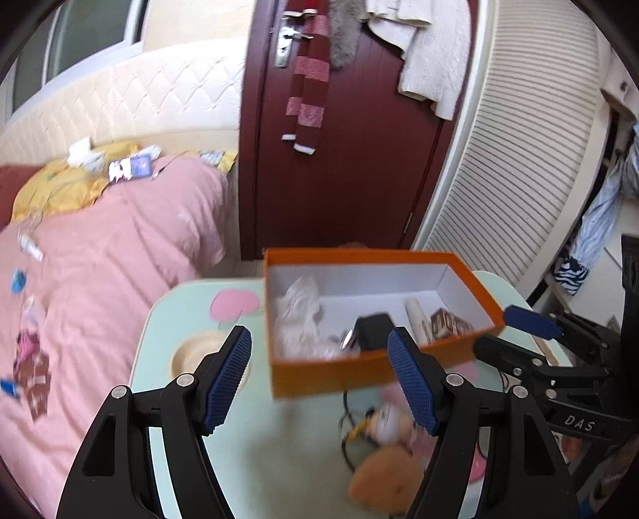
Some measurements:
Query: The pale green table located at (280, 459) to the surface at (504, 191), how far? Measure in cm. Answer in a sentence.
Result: The straight-line distance between the pale green table located at (280, 459) and the surface at (504, 191) is 88.2 cm.
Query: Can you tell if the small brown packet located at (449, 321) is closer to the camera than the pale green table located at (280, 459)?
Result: No.
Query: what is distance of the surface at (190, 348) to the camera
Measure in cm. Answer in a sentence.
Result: Looking through the camera, the surface at (190, 348) is about 21.8 cm away.
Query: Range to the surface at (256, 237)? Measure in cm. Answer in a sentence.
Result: From the viewpoint of this photo, the surface at (256, 237) is 103.5 cm away.
